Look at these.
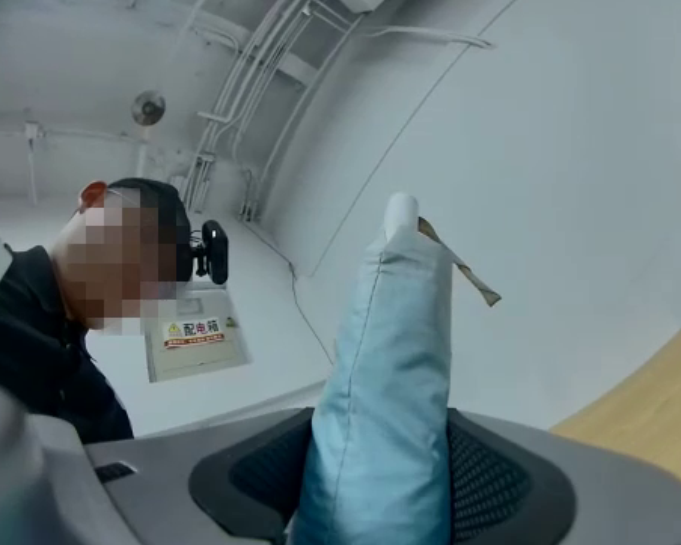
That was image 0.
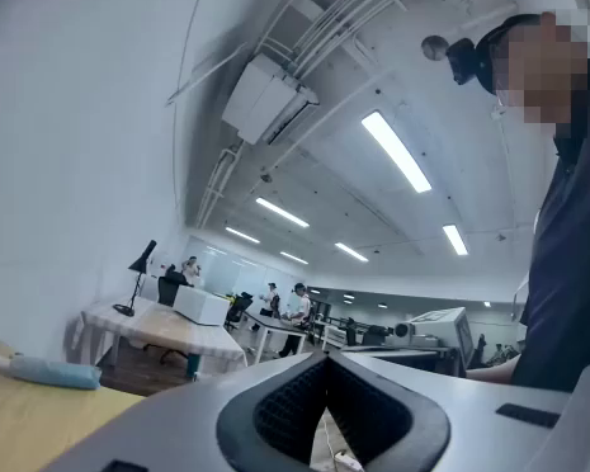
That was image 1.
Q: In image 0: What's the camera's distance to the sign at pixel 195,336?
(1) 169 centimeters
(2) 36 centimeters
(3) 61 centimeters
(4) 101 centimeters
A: (4) 101 centimeters
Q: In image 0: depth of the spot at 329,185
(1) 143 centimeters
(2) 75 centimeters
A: (1) 143 centimeters
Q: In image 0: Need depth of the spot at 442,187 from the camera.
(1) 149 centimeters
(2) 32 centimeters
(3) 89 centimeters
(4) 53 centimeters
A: (3) 89 centimeters
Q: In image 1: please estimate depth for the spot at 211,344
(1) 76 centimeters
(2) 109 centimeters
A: (2) 109 centimeters
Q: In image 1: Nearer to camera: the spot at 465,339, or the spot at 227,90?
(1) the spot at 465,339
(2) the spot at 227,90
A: (1) the spot at 465,339
